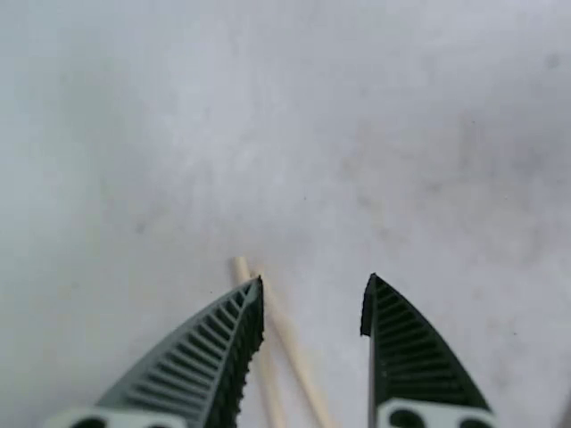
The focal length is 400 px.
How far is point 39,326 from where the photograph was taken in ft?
0.544

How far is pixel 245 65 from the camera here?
16.7 cm

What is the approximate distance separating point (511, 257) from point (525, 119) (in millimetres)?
52

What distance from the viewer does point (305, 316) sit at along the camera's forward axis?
0.156 metres

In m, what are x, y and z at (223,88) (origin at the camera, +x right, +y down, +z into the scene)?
(-0.022, -0.050, 0.167)

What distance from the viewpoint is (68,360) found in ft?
0.539

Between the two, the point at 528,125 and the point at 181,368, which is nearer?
the point at 181,368

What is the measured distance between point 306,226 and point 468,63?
89mm

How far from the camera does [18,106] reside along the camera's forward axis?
175 millimetres

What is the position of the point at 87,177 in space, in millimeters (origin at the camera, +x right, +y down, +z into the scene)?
(-79, -13, 169)

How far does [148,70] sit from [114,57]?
0.016m

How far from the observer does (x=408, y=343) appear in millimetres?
97

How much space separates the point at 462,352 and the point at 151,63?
0.168 meters

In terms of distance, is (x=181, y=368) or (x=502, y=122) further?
(x=502, y=122)

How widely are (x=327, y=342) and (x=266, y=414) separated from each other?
0.036 metres

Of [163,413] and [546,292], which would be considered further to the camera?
[546,292]

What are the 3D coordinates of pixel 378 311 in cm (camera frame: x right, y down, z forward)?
(2.8, 2.8, 11.1)

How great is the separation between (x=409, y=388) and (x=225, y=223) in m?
0.096

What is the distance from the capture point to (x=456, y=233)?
15.3 cm

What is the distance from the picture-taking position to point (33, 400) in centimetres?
16.4

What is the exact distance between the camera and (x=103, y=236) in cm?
16.6
